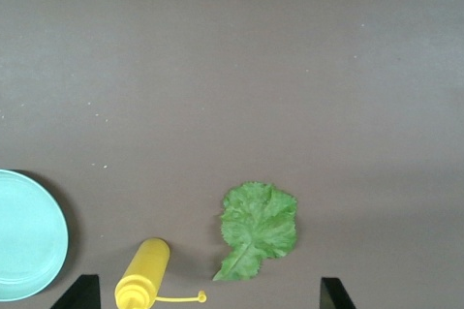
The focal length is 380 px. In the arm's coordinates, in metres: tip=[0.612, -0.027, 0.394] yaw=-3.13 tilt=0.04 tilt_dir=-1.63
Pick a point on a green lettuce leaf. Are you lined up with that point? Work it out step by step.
Green lettuce leaf: at (259, 230)
Spot straight below the gripper: (228, 167)
Offset right in the picture ≈ 0.044 m
Offset up in the picture ≈ -0.093 m
Picture right, in the arm's axes = (cos(yaw), sin(yaw)) = (cos(-3.13), sin(-3.13)) = (-1.000, -0.012)
Picture up, in the arm's axes = (-sin(yaw), cos(yaw)) = (0.012, -1.000)
Move = offset right × picture right + offset up × picture up = 0.044 × (-1.000, -0.012) + (-0.093) × (0.012, -1.000) = (-0.045, 0.092) m
Target = tip + move = (0.612, -0.027) + (-0.045, 0.092) = (0.567, 0.065) m
Length of the move = √((-0.045)² + 0.092²) = 0.102 m
Lined up (within 0.02 m)? 0.102 ≥ 0.02, so no
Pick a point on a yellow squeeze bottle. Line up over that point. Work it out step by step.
Yellow squeeze bottle: at (136, 292)
Spot straight below the gripper: (228, 167)
Offset right in the picture ≈ -0.103 m
Offset up in the picture ≈ -0.122 m
Picture right, in the arm's axes = (cos(yaw), sin(yaw)) = (cos(-3.13), sin(-3.13)) = (-1.000, -0.012)
Picture up, in the arm's axes = (-sin(yaw), cos(yaw)) = (0.012, -1.000)
Move = offset right × picture right + offset up × picture up = -0.103 × (-1.000, -0.012) + (-0.122) × (0.012, -1.000) = (0.102, 0.123) m
Target = tip + move = (0.612, -0.027) + (0.102, 0.123) = (0.714, 0.096) m
Length of the move = √(0.102² + 0.123²) = 0.160 m
Already lined up (within 0.02 m)? 0.160 ≥ 0.02, so no
